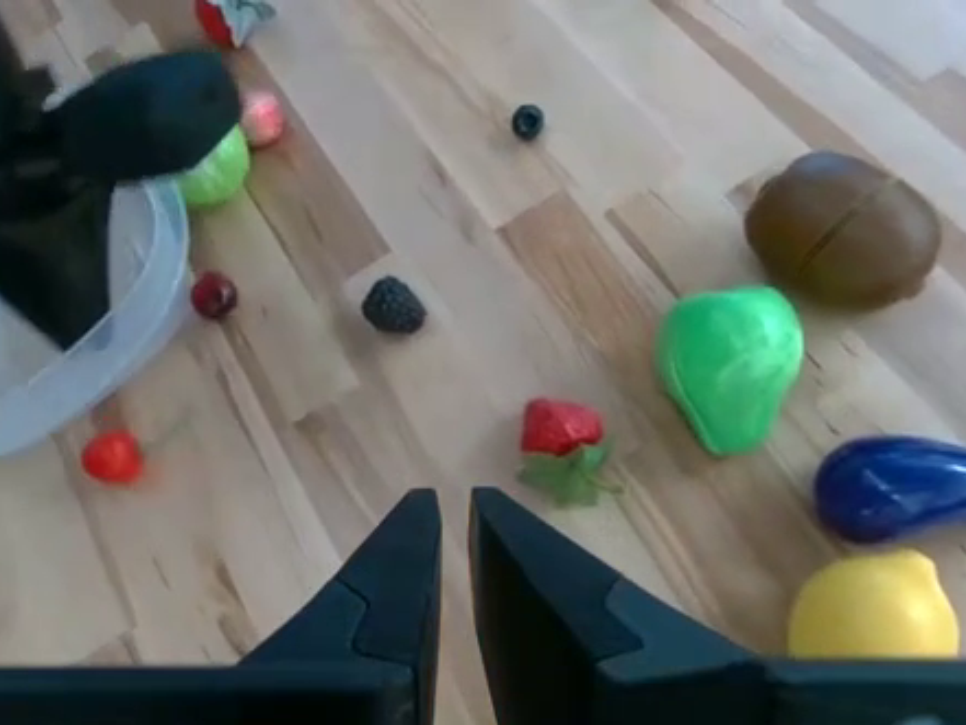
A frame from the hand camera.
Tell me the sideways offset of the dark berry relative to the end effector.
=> Left: 0.9 cm.
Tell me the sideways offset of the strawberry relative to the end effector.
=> Right: 5.1 cm.
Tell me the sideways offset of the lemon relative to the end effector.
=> Right: 13.8 cm.
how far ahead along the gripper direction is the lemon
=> ~8.5 cm.
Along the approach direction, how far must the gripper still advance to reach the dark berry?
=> ~20.4 cm.
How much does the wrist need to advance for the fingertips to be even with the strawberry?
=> ~14.6 cm.
